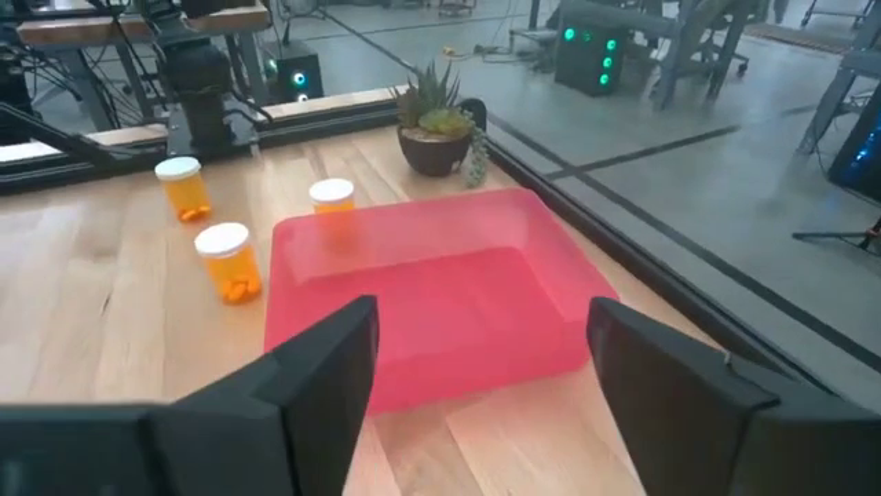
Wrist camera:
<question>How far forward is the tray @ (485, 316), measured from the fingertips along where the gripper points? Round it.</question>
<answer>25 cm</answer>
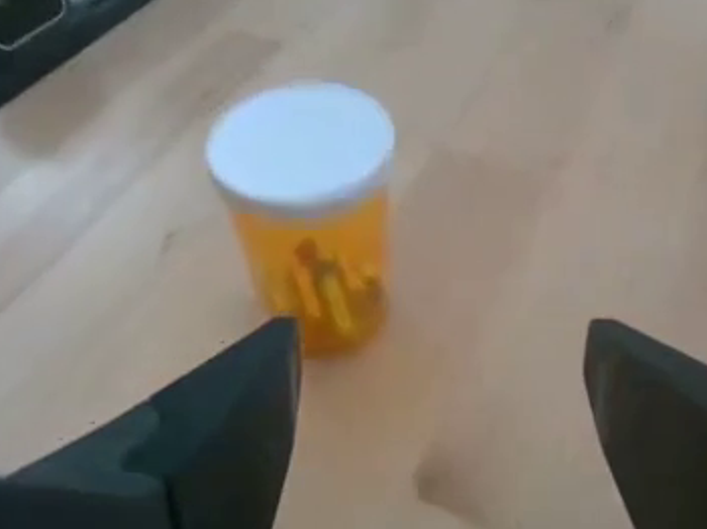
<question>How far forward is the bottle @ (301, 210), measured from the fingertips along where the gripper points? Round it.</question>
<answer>4 cm</answer>
